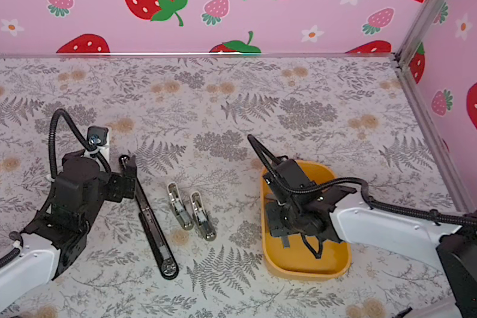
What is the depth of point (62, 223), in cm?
68.0
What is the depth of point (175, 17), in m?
1.18
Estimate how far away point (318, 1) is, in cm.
114.1
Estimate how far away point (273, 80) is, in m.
1.19
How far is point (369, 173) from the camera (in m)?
1.01
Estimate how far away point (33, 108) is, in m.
1.13
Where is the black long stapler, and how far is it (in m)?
(168, 269), 0.851 m
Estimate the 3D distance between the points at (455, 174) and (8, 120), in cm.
110.4
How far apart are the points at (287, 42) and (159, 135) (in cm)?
46.8
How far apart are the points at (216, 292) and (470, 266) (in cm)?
49.3
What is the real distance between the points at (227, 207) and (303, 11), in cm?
56.6
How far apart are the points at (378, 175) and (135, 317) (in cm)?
61.8
